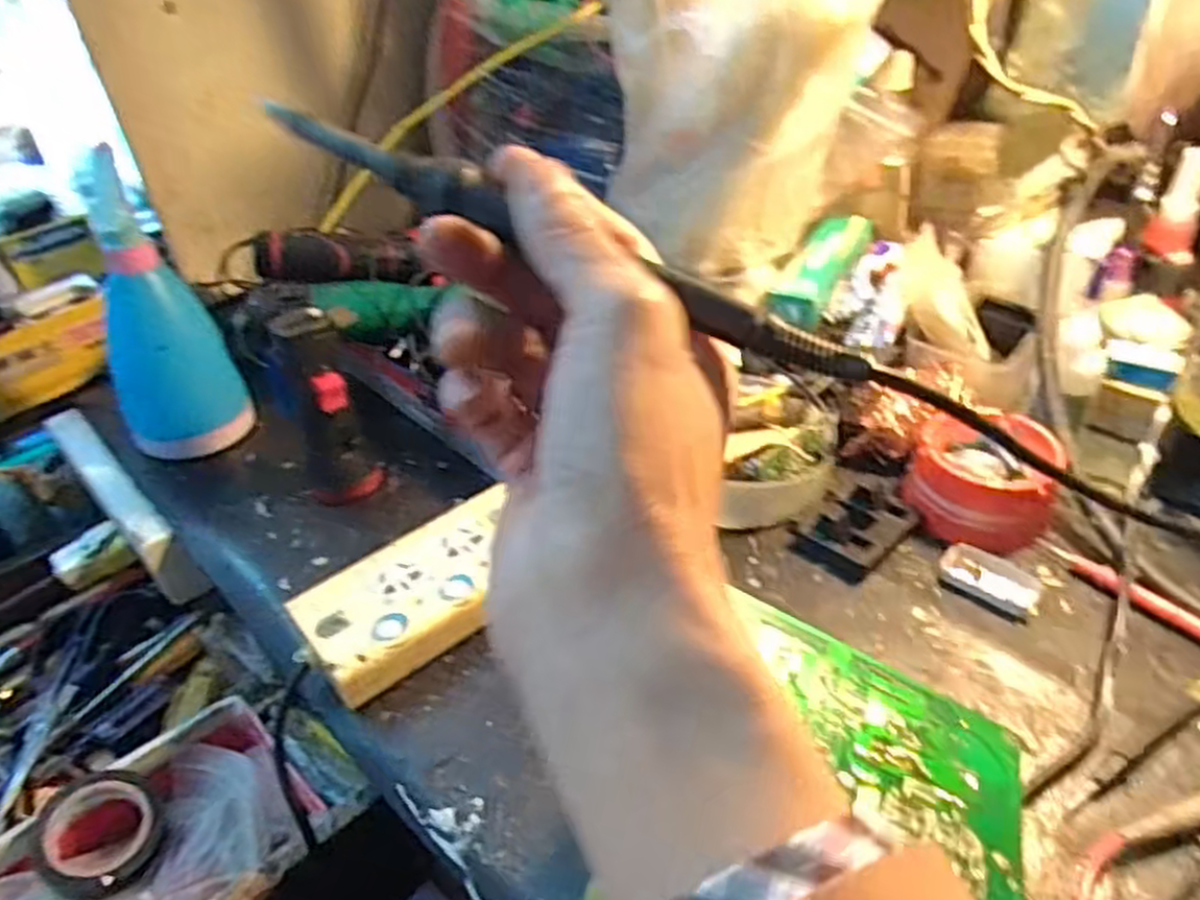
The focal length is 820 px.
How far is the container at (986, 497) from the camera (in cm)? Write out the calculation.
Endpoints: (901, 487), (1059, 487)
Physical span ≈ 9.8 cm
Apparent span = 1059 - 901 = 158 px
Depth = focal length * physical span / apparent span = 820 * 9.8 / 158 = 50.9 cm
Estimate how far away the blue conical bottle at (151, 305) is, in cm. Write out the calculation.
Endpoints: (82, 156), (223, 451)
Physical span ≈ 22.8 cm
Apparent span = sqrt((223 - 82)^2 + (451 - 156)^2) = 327 px
Depth = focal length * physical span / apparent span = 820 * 22.8 / 327 = 57.2 cm
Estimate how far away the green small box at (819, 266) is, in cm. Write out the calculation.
Endpoints: (856, 215), (788, 322)
Physical span ≈ 9.8 cm
Apparent span = sqrt((856 - 788)^2 + (322 - 215)^2) = 127 px
Depth = focal length * physical span / apparent span = 820 * 9.8 / 127 = 63.3 cm
